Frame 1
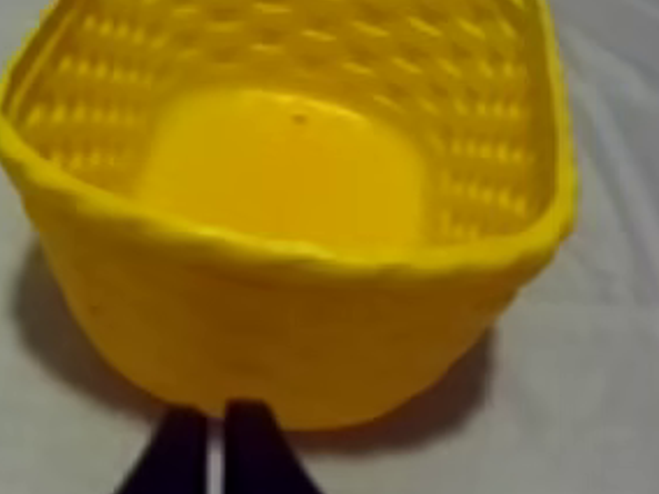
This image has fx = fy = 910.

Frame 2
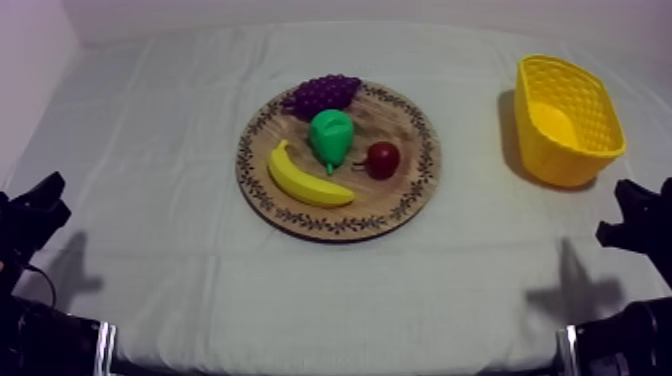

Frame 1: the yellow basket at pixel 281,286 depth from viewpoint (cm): 24.0
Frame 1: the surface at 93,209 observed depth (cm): 23.5
